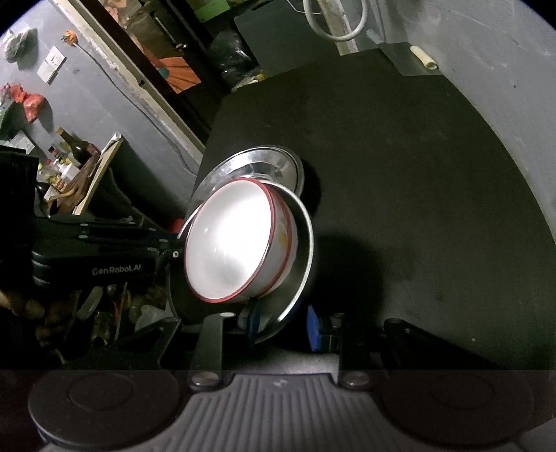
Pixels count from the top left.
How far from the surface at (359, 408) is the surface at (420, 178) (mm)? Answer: ~280 millimetres.
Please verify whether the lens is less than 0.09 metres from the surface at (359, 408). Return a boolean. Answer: True
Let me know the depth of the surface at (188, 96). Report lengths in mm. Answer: ~1556 millimetres.
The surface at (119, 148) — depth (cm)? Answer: ~96 centimetres.
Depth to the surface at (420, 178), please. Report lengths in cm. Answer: ~26 centimetres.
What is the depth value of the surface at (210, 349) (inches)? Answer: ~3 inches.
